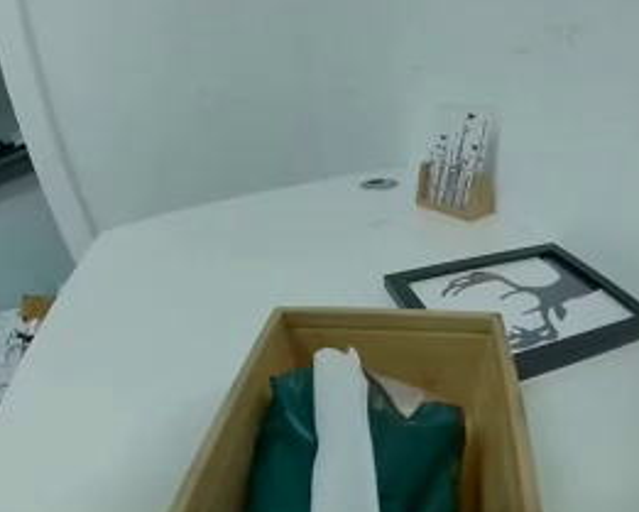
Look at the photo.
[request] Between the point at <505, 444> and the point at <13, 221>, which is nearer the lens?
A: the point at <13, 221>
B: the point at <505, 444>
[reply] B
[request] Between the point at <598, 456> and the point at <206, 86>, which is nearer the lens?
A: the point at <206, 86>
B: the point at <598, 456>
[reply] B
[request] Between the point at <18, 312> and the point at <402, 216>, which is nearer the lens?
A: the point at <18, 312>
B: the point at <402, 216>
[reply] B
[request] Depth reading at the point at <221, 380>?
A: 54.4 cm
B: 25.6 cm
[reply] B
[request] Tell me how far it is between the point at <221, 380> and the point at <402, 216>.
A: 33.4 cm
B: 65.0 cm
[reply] A
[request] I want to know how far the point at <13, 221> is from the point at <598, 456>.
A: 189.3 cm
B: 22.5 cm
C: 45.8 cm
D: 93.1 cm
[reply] A
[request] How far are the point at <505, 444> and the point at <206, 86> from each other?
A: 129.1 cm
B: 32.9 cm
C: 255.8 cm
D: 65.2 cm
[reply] A
